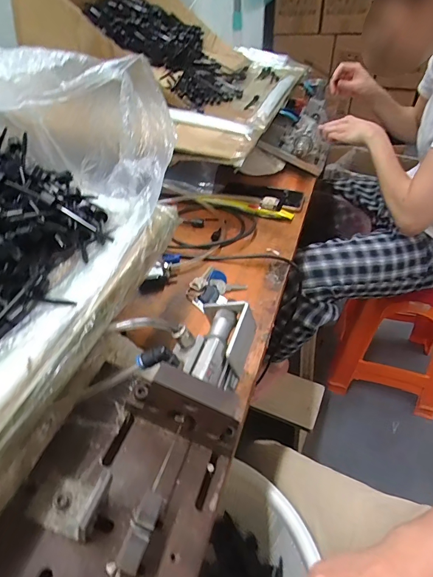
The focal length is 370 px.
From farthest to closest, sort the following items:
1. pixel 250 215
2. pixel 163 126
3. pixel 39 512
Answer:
1. pixel 250 215
2. pixel 163 126
3. pixel 39 512

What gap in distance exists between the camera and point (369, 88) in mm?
910

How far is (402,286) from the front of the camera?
32.72 inches

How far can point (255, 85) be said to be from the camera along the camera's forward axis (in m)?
0.927

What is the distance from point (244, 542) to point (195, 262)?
423mm

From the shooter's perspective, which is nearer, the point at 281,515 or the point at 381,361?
the point at 281,515

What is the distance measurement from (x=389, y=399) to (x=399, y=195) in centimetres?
75.8

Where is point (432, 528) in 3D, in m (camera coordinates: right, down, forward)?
(0.174, 0.194, 0.300)

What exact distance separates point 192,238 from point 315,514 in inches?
17.62

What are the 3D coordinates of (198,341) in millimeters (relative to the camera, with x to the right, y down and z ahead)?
(-17, 50, 348)

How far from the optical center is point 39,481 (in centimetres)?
28.8

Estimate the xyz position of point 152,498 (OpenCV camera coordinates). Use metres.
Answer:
(-0.046, 0.154, 0.272)

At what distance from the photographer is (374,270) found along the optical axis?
765 millimetres

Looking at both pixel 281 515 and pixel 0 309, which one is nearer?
pixel 0 309

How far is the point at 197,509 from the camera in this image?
0.998ft

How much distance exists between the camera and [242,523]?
1.818ft

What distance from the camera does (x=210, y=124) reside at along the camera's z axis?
698mm

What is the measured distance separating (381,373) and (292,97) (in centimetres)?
91.0

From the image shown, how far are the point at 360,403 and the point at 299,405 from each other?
0.325 meters

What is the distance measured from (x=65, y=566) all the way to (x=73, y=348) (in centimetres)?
14.9

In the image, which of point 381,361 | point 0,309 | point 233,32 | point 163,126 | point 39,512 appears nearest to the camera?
point 39,512

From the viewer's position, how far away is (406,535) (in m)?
0.302

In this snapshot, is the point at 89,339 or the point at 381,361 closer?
the point at 89,339
